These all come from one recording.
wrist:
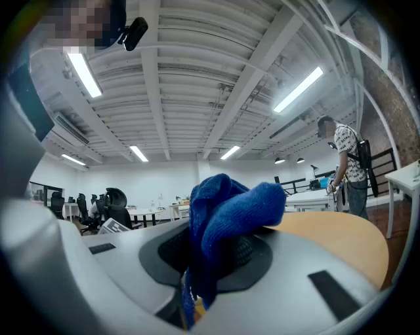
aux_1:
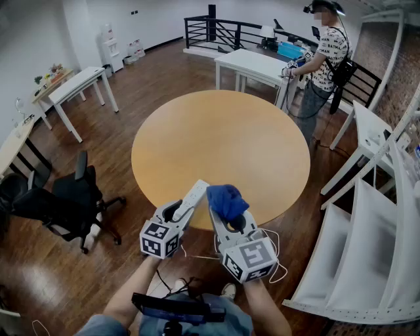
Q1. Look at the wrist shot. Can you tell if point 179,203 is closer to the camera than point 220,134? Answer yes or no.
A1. no

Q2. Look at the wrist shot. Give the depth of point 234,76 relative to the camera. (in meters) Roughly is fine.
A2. 1.4 meters

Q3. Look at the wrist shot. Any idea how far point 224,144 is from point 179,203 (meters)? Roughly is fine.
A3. 2.8 meters

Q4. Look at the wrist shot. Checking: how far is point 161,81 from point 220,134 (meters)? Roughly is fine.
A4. 1.9 meters

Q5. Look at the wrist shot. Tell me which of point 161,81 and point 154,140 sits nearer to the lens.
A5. point 161,81

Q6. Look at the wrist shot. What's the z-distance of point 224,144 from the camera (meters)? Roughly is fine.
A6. 3.8 meters

